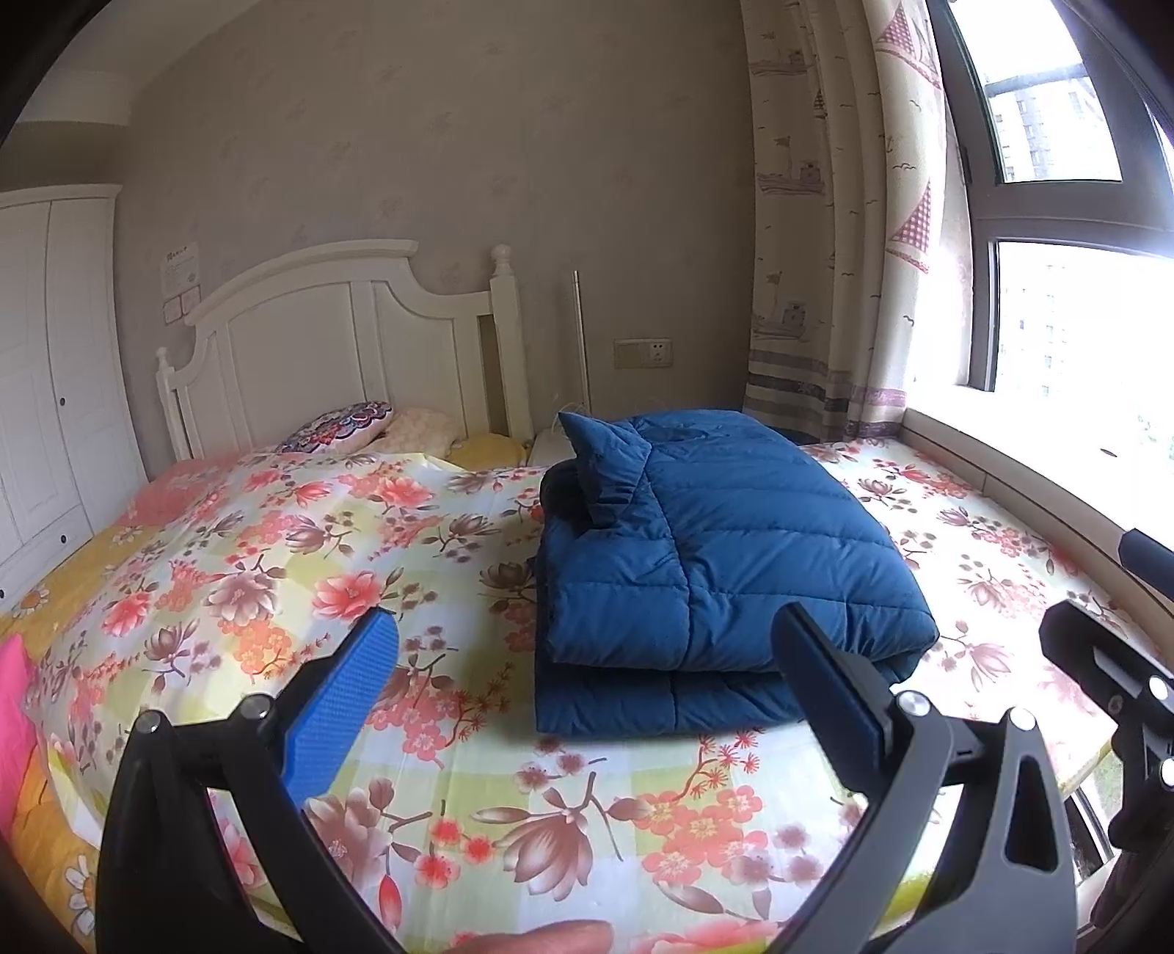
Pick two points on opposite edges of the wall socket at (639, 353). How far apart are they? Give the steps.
Actual size ≈ 17.9 cm
Opposite edges: (613, 353), (672, 353)
Size in the image = 672 - 613 = 59 px
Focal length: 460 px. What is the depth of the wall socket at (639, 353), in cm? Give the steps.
Distance = focal length × actual size / size in the image = 460 × 17.9 / 59 = 139.6 cm
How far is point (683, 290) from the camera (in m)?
1.250
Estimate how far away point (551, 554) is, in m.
0.267
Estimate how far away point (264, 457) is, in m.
0.637
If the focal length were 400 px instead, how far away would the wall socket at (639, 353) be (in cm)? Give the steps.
Distance = focal length × actual size / size in the image = 400 × 17.9 / 59 = 121.4 cm
